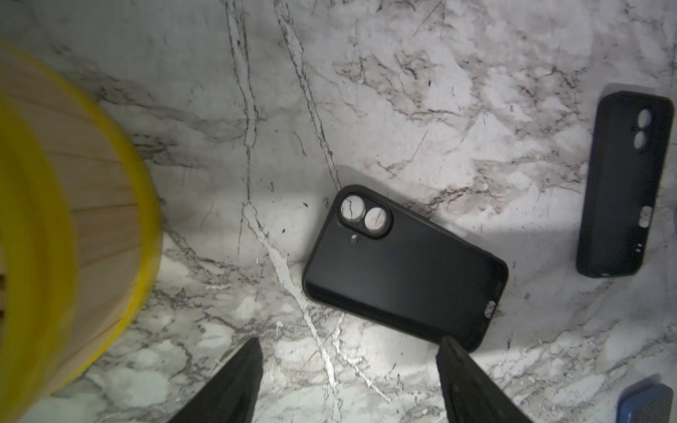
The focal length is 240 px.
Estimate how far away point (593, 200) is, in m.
0.205
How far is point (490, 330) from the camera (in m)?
0.198
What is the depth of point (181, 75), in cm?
12.3
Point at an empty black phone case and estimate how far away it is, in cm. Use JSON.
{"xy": [403, 264], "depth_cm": 16.7}
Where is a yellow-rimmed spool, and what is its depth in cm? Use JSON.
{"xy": [74, 219], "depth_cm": 7.8}
